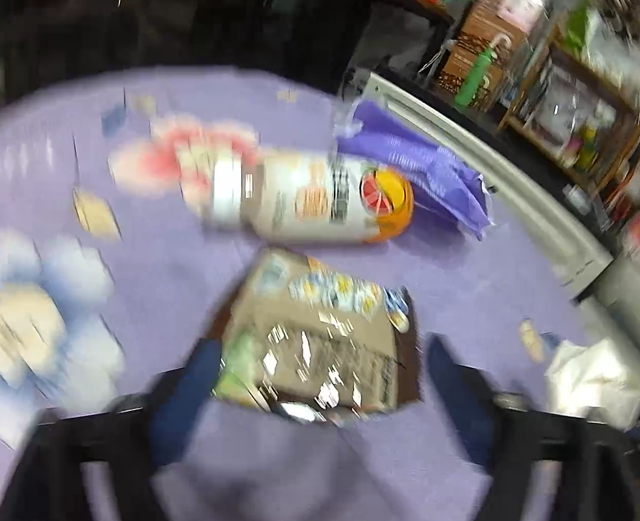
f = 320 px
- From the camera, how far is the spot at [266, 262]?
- 19.4 centimeters
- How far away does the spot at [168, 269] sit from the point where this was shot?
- 18.0 centimeters
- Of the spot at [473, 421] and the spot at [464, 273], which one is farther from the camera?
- the spot at [464, 273]
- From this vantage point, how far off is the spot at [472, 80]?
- 70.7 centimeters
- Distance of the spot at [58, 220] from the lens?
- 16.7 centimeters
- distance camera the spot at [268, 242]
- 22.1 centimeters
